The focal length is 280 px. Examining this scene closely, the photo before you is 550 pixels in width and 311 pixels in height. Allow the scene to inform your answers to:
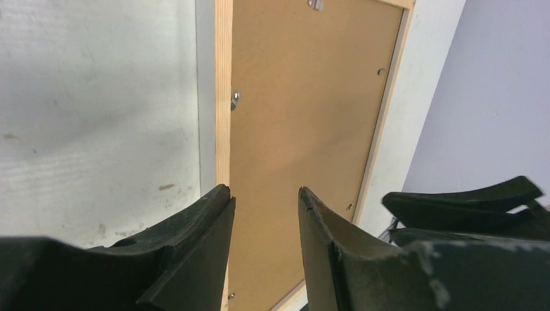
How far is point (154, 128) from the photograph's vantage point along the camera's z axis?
192mm

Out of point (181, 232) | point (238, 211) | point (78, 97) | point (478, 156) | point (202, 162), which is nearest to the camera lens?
point (181, 232)

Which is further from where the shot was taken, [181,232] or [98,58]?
[98,58]

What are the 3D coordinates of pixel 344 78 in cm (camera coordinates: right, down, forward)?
(8.5, -9.8, 33.7)

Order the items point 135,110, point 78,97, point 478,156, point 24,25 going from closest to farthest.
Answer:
point 24,25 < point 78,97 < point 135,110 < point 478,156

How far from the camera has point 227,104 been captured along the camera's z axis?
0.208 m

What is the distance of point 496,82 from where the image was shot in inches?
25.82

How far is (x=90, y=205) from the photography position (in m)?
0.178

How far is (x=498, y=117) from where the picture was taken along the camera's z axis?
0.666 metres

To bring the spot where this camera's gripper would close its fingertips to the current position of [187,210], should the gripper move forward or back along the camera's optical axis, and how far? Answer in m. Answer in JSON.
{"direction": "back", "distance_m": 0.045}

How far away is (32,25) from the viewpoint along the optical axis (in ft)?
0.424

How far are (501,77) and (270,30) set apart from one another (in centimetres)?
68.6

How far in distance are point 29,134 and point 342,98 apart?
0.306 meters

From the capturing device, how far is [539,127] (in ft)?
2.039

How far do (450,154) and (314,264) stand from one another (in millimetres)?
813

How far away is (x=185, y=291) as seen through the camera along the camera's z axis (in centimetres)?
7.3

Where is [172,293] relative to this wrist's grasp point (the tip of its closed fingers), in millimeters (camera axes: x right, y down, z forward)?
(-18, 15, -84)

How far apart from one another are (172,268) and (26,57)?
5.39 inches

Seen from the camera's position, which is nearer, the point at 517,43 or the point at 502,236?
the point at 502,236

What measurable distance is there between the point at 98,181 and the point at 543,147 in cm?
84.8

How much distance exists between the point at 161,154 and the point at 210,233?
12.3 centimetres

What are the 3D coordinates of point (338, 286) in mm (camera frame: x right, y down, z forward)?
(13, 25, 54)

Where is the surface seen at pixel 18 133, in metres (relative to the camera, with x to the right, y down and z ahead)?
(-0.128, -0.013, 0.139)

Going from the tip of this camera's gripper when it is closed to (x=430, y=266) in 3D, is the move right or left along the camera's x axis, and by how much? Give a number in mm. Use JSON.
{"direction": "right", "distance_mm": 23}

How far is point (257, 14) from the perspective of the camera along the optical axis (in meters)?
0.214

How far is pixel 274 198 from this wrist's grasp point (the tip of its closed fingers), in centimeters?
17.3

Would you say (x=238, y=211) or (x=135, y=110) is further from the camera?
(x=238, y=211)
